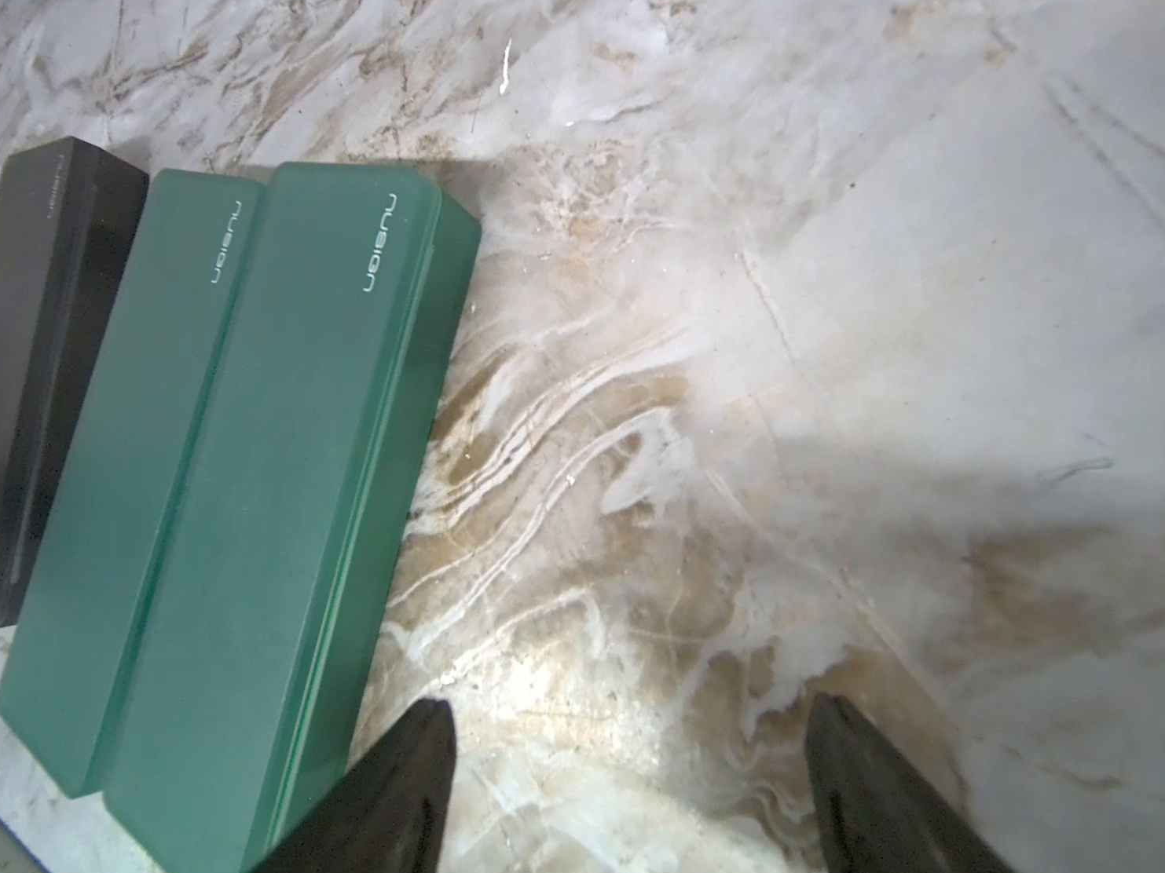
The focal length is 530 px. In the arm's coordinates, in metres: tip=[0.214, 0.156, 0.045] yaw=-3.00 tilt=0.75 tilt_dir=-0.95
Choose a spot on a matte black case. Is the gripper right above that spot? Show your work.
Matte black case: at (71, 195)
Going straight down, the gripper lands at: (694, 677)
Offset right in the image: about -0.261 m
Offset up in the image: about 0.160 m
Image right, in the arm's axes = (cos(yaw), sin(yaw)) = (cos(-3.00), sin(-3.00)) = (-0.990, -0.141)
Image up, in the arm's axes = (-sin(yaw), cos(yaw)) = (0.141, -0.990)
Move = offset right * image right + offset up * image up = -0.261 * (-0.990, -0.141) + 0.160 * (0.141, -0.990) = (0.281, -0.122) m
New position = tip + move = (0.214, 0.156) + (0.281, -0.122) = (0.495, 0.034) m
Distance to move = sqrt(0.281^2 + (-0.122)^2) = 0.306 m
Lined up (within 0.02 m)? 0.306 >= 0.02, so no
